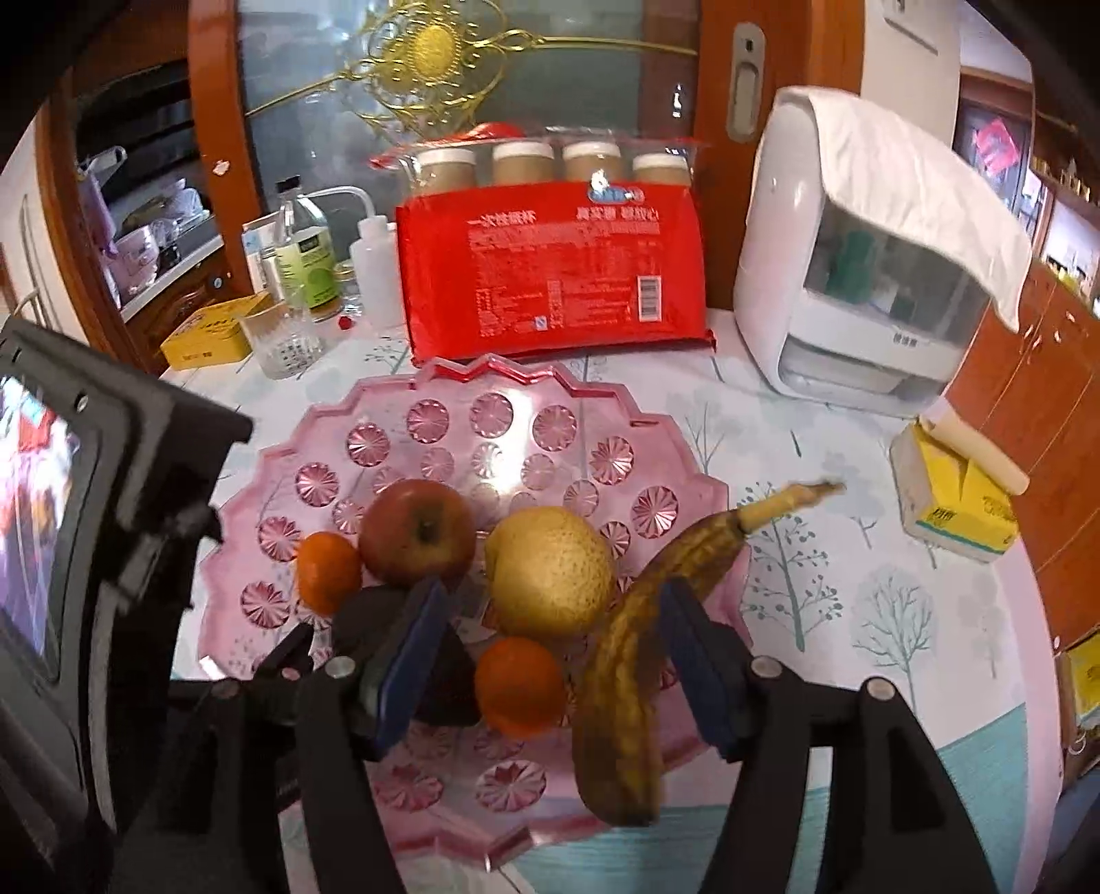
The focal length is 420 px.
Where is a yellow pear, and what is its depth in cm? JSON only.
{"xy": [548, 566], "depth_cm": 17.4}
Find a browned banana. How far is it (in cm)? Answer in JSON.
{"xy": [612, 681], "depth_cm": 12.8}
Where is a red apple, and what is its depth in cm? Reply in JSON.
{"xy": [418, 529], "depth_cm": 20.1}
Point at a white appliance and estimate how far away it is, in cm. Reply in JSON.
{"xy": [876, 252], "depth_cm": 23.0}
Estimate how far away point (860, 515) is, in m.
0.27
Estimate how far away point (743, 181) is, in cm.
35.5
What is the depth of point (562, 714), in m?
0.15
